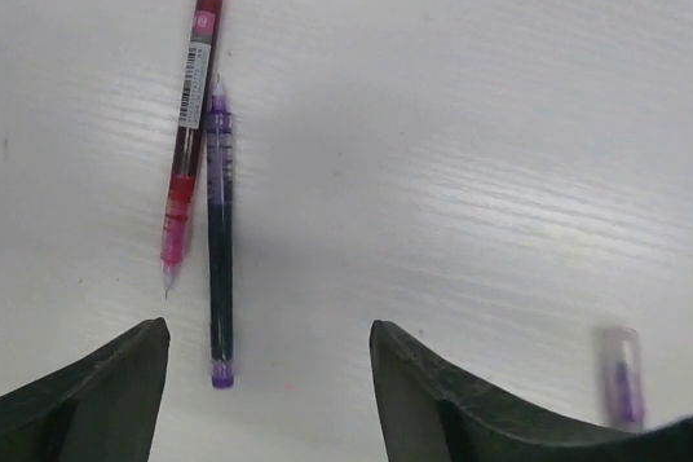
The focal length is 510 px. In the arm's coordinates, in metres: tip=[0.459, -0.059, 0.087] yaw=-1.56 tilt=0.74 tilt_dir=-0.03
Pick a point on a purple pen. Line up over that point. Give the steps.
Purple pen: pixel (618, 341)
Where the gripper would land: (269, 292)
Gap right in the image ≈ 0.145 m
Gap up in the image ≈ -0.023 m
Image right, in the arm's axes = (cos(yaw), sin(yaw)) = (cos(-1.56), sin(-1.56)) = (0.011, -1.000)
Image up, in the arm's axes = (-sin(yaw), cos(yaw)) = (1.000, 0.011)
Move = gap right × image right + gap up × image up = 0.145 × (0.011, -1.000) + (-0.023) × (1.000, 0.011) = (-0.021, -0.145) m
Target = tip + move = (0.459, -0.059) + (-0.021, -0.145) = (0.438, -0.204) m
Distance to move = √((-0.021)² + (-0.145)²) = 0.147 m
Lined up already (within 0.02 m)? 0.147 ≥ 0.02, so no
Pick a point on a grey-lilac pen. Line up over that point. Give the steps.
Grey-lilac pen: pixel (220, 118)
Where the gripper would land: (269, 292)
Gap right in the image ≈ -0.017 m
Gap up in the image ≈ 0.067 m
Image right, in the arm's axes = (cos(yaw), sin(yaw)) = (cos(-1.56), sin(-1.56)) = (0.011, -1.000)
Image up, in the arm's axes = (-sin(yaw), cos(yaw)) = (1.000, 0.011)
Move = gap right × image right + gap up × image up = -0.017 × (0.011, -1.000) + 0.067 × (1.000, 0.011) = (0.067, 0.018) m
Target = tip + move = (0.459, -0.059) + (0.067, 0.018) = (0.526, -0.041) m
Distance to move = √(0.067² + 0.018²) = 0.069 m
Lined up already (within 0.02 m)? 0.069 ≥ 0.02, so no
